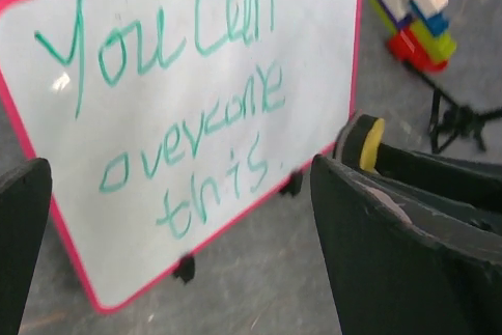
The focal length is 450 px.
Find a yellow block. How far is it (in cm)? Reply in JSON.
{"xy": [441, 46], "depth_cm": 60.4}
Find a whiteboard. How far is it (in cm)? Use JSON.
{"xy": [169, 56], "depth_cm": 31.6}
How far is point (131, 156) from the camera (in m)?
0.326
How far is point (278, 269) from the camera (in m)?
0.479
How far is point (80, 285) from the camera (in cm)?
39.9
